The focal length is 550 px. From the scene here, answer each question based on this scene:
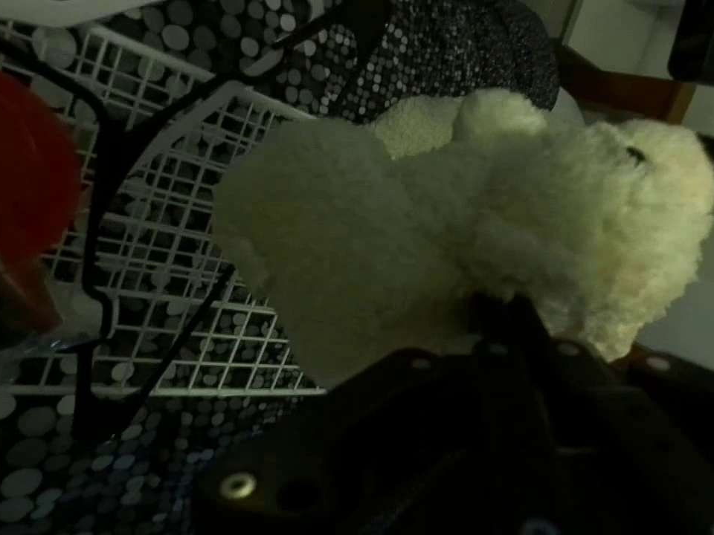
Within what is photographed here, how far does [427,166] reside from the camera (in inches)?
6.43

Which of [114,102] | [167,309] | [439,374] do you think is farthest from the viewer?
[167,309]

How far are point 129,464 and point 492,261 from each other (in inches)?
33.44

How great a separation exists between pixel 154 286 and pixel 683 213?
2.339ft

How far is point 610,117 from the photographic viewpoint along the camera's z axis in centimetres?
136.3

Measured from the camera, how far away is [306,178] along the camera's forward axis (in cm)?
16.6

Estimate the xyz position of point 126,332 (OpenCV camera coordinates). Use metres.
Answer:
(-0.310, 0.088, 0.764)

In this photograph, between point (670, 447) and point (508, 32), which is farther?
point (508, 32)

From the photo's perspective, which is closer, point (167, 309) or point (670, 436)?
point (670, 436)

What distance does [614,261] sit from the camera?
142 millimetres

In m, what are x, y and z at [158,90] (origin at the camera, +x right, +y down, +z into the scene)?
(-0.231, -0.208, 0.659)

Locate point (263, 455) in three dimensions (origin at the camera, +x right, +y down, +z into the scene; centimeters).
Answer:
(-1.6, 3.2, 9.4)

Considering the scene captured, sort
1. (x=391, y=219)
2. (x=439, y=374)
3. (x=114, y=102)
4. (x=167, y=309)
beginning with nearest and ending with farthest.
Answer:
(x=439, y=374), (x=391, y=219), (x=114, y=102), (x=167, y=309)

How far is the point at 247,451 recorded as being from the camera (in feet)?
0.313

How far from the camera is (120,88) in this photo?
640 millimetres

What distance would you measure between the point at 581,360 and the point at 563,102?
1.245 metres

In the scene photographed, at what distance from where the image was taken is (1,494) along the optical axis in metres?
0.743

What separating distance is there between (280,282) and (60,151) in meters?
0.205

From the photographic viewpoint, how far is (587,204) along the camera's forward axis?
141 mm

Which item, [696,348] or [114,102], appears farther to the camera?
[696,348]

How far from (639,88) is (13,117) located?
53.17 inches

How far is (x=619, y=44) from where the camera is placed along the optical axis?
129.7 cm

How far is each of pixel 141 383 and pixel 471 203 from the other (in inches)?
29.85
